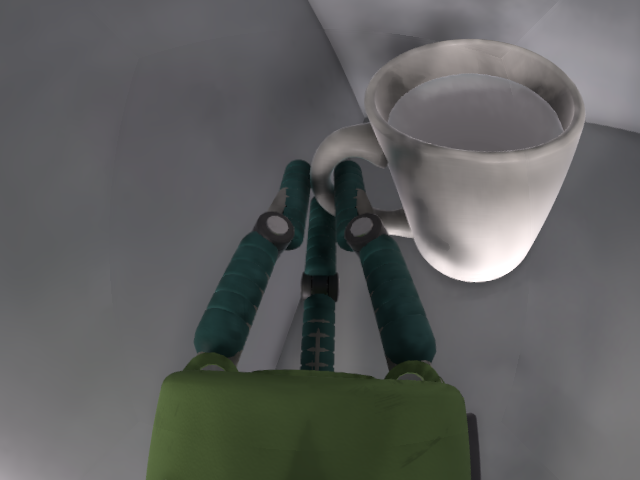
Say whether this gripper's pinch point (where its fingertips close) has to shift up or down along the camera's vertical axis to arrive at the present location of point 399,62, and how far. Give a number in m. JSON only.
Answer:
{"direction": "up", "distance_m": 0.053}

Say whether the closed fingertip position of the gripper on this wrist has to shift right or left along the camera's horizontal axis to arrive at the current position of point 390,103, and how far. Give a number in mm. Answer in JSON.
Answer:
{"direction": "right", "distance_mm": 28}

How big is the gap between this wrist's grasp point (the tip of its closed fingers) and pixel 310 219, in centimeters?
1.4

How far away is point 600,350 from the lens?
86mm

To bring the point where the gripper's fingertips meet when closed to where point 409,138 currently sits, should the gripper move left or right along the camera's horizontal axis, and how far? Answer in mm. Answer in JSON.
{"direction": "right", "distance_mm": 23}

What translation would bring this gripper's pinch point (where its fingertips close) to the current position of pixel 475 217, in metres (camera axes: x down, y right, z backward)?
(0.014, 0.048, 0.053)

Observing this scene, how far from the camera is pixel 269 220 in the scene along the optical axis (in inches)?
3.51

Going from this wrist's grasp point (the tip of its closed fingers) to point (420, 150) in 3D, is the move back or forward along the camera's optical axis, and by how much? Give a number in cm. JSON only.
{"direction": "back", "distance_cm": 6.3}

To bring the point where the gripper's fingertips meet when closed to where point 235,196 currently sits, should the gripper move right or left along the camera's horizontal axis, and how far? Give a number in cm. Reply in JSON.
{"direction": "left", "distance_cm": 4.6}

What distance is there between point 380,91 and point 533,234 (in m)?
0.085

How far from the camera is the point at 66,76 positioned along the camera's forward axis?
0.172 ft

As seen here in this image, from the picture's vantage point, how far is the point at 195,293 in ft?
0.392

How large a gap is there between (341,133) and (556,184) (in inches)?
3.07

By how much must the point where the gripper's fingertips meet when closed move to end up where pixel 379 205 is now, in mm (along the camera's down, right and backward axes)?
(-5, 45, -78)

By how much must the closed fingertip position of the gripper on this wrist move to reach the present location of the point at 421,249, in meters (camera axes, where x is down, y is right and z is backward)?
(0.027, 0.052, -0.007)

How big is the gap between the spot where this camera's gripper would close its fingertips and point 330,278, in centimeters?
4.1

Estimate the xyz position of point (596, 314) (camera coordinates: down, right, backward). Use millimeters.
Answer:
(45, 168, -96)

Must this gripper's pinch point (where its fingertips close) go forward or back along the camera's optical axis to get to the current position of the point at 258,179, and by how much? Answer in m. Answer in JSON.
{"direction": "forward", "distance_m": 0.022}

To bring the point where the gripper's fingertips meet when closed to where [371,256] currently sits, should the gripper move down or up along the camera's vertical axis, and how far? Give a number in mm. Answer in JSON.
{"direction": "down", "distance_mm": 27}

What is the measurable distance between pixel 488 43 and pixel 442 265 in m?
0.108
